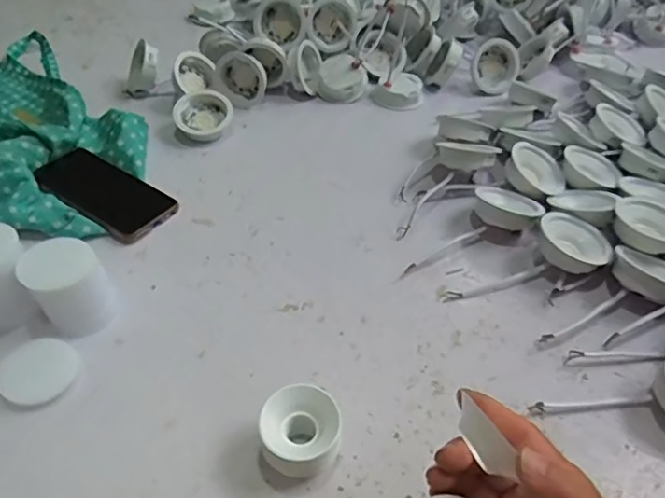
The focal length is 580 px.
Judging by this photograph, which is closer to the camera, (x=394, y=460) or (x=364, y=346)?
(x=394, y=460)

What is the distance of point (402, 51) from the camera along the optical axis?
84.3 cm

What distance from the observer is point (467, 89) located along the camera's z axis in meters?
0.828

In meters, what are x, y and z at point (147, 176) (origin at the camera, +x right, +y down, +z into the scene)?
(-0.212, -0.083, 0.657)

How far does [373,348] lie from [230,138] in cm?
35.6

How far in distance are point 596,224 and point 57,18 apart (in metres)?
0.889

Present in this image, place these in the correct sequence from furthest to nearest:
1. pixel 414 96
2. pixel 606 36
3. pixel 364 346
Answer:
pixel 606 36 → pixel 414 96 → pixel 364 346

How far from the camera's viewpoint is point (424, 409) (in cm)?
46.3

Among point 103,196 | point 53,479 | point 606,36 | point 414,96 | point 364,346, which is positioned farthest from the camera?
point 606,36

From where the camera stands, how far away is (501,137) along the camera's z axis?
710 millimetres

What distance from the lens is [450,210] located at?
2.100 feet

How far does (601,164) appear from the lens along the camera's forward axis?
667mm

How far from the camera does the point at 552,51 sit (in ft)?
2.700

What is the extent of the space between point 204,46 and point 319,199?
1.053 feet

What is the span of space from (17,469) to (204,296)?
0.660 ft

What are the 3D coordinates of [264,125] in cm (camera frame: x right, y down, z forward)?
(-8.7, -15.9, 74.0)

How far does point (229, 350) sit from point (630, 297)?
0.371m

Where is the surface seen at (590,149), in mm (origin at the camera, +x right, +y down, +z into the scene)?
(302, -116, 677)

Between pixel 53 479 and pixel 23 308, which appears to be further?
pixel 23 308

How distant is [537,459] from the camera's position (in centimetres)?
28.4

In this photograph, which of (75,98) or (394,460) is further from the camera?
(75,98)

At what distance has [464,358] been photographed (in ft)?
1.639

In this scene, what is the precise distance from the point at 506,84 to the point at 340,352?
20.30 inches
